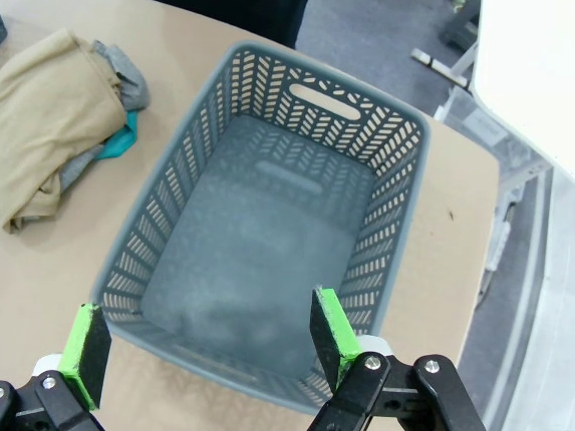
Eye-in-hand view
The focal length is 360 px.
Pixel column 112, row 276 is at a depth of 259 millimetres.
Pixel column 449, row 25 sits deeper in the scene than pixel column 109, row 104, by 1377 millimetres.
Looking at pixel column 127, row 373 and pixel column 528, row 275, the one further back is pixel column 528, row 275.
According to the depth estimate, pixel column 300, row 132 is 443 millimetres from the camera.
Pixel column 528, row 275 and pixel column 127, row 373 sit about 1689 millimetres from each other.
